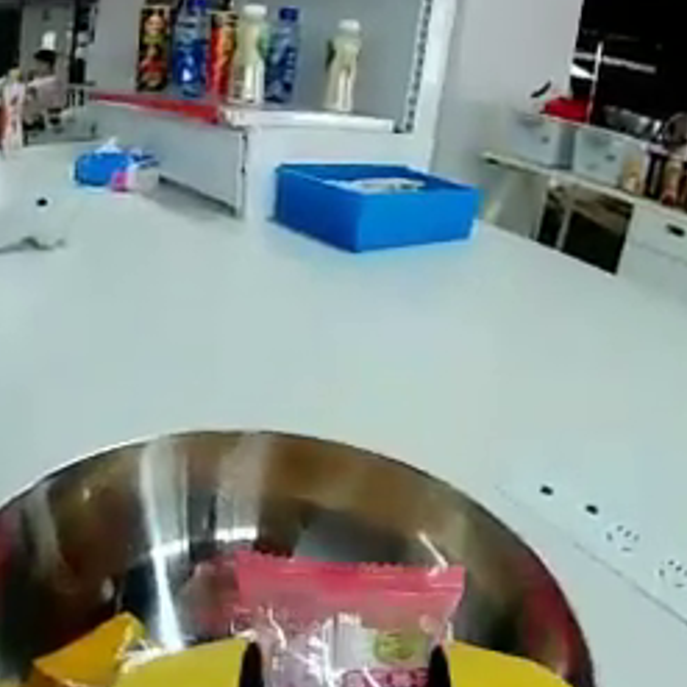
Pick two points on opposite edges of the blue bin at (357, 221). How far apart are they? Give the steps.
Physical size: about 31.5 cm
Edges: (276, 208), (477, 208)
Size in pixels = 477 - 276 = 201 px
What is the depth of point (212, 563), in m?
0.219
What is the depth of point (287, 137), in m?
0.847
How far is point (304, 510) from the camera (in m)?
0.229
